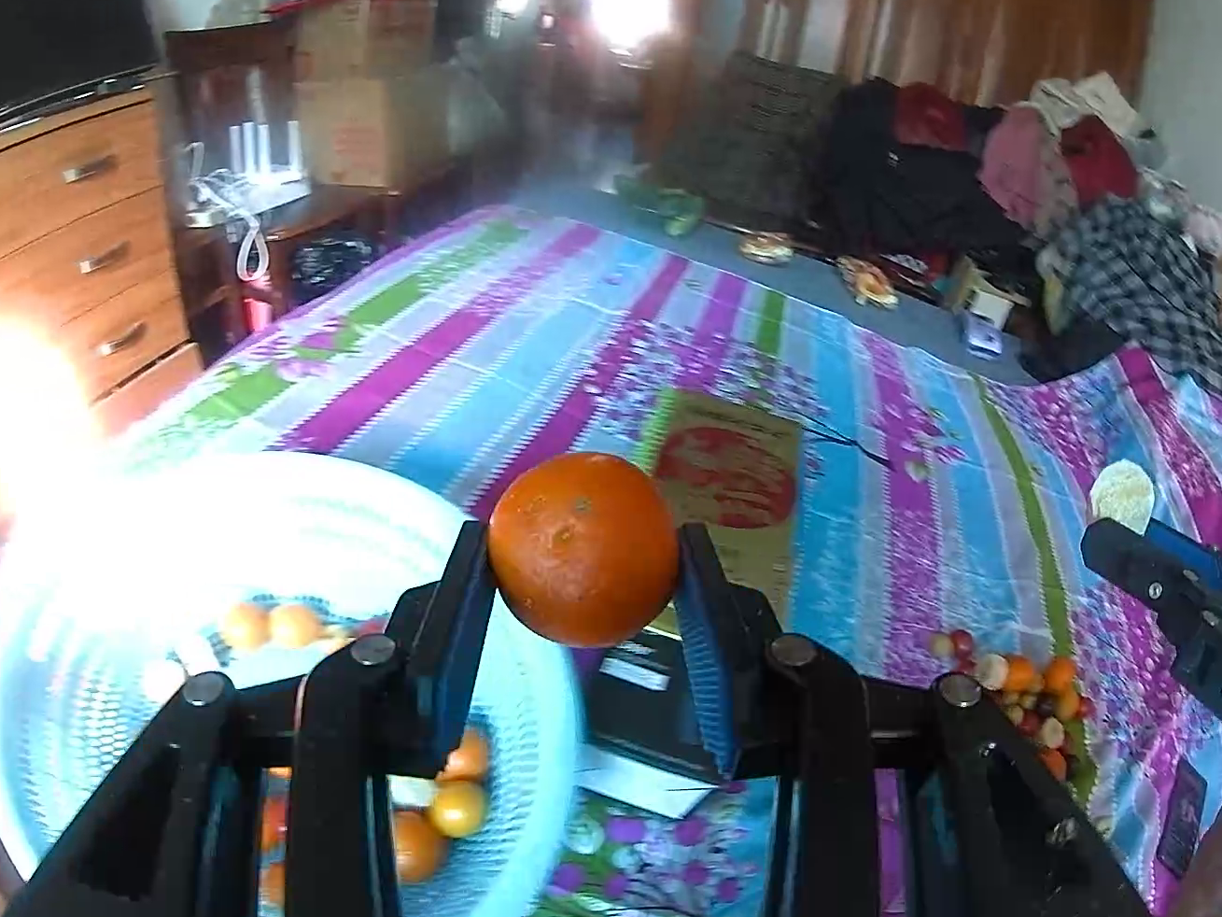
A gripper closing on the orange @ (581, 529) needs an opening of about 36 mm.
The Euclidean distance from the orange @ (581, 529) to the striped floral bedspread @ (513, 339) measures 537 mm.
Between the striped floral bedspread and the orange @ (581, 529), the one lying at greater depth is the striped floral bedspread.
